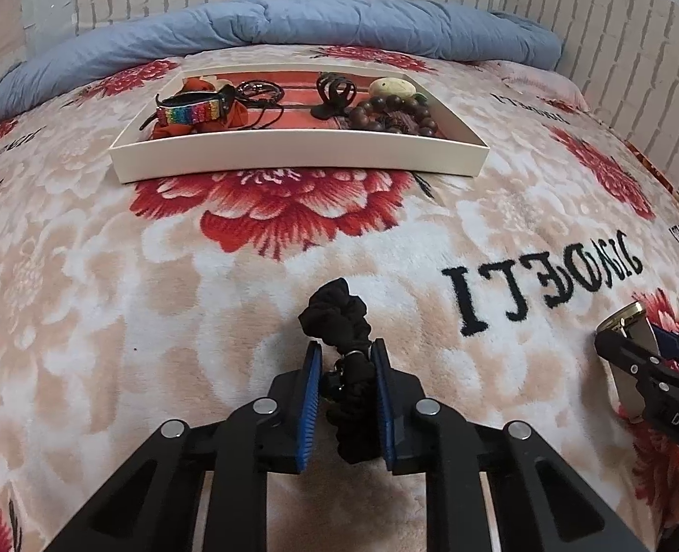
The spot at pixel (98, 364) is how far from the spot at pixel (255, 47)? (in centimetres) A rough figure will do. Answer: 77 cm
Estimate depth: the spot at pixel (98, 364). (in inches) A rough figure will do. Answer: 4 in
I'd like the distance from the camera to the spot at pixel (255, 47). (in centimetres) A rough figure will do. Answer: 57 cm
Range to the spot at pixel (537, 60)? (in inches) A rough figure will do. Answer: 25 in
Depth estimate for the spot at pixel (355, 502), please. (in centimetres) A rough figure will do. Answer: 9 cm
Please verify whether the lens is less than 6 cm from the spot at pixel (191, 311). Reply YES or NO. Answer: NO
